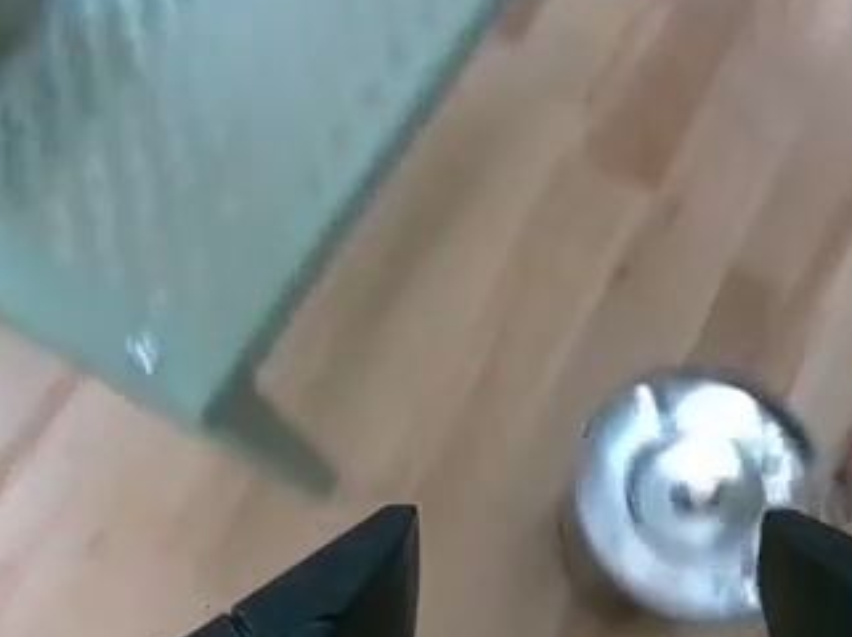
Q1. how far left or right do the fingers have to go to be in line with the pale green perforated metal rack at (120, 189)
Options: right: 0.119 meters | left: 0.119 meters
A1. left: 0.119 meters

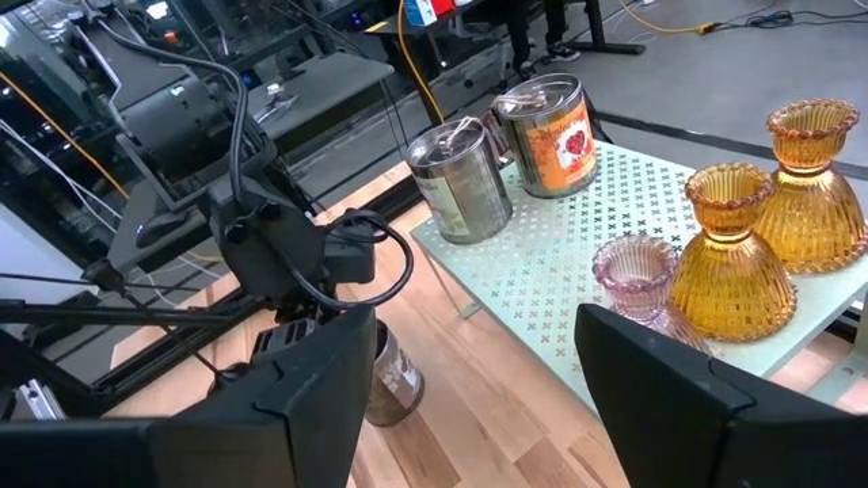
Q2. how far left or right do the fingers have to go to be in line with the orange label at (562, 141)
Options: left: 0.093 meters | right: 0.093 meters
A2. right: 0.093 meters

